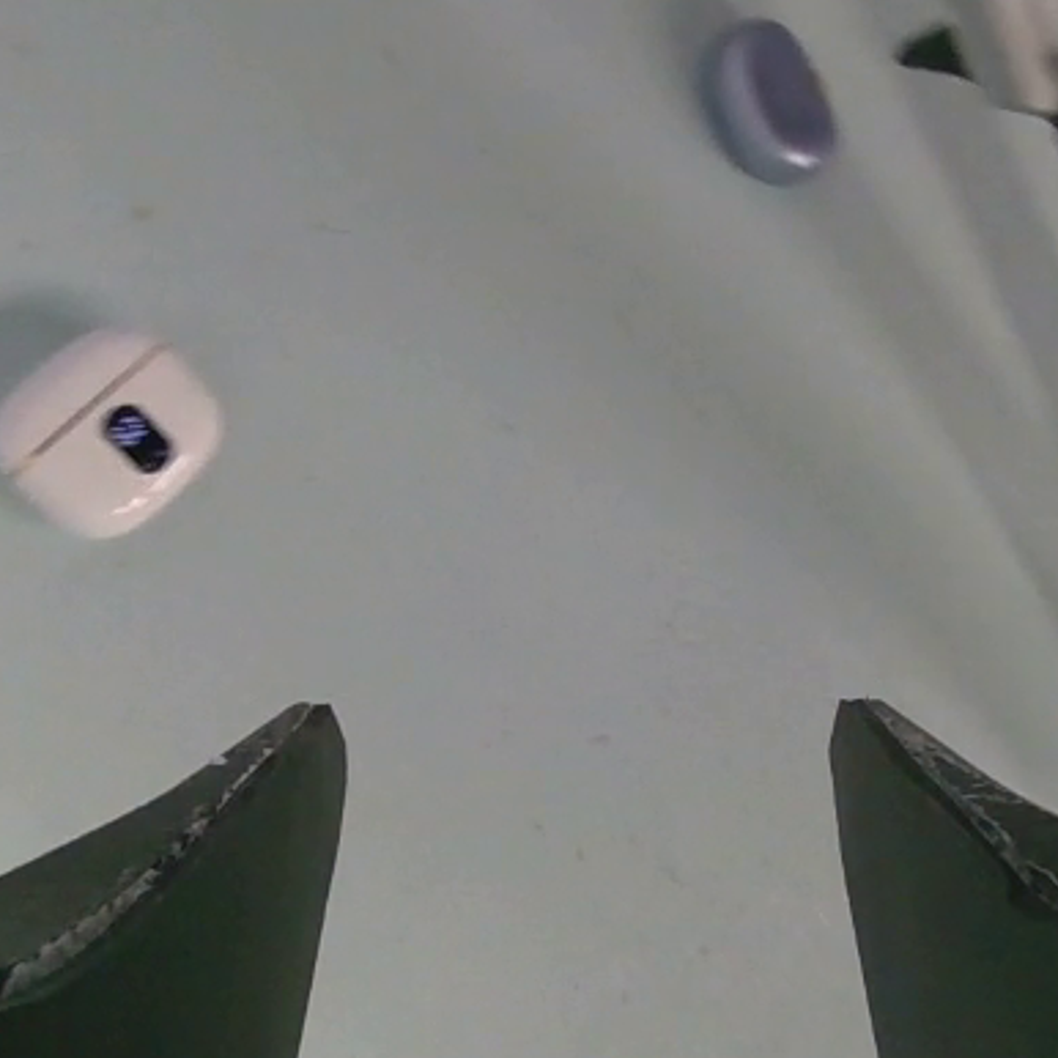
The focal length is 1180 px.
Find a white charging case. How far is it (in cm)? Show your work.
Location: (108, 428)
Opposite edges: (30, 500), (181, 366)
Size in the image = sqrt((181 - 30)^2 + (500 - 366)^2) = 202 px
Real size: about 5.2 cm
Depth = focal length * real size / size in the image = 1180 * 5.2 / 202 = 30.4 cm
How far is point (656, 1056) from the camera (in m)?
0.392
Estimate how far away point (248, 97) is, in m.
0.356
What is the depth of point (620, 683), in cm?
40.4
